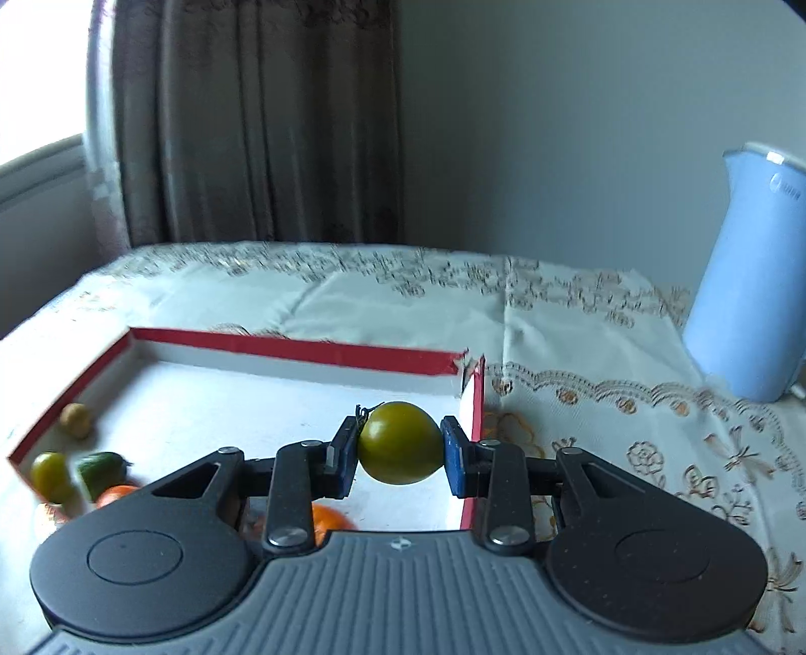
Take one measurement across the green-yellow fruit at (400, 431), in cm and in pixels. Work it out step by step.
True span ≈ 2.8 cm
Endpoints: (400, 401), (400, 484)
Span in the image = 484 - 401 = 83 px
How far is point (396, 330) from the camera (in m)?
0.346
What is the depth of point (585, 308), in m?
0.378
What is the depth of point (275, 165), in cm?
81.0
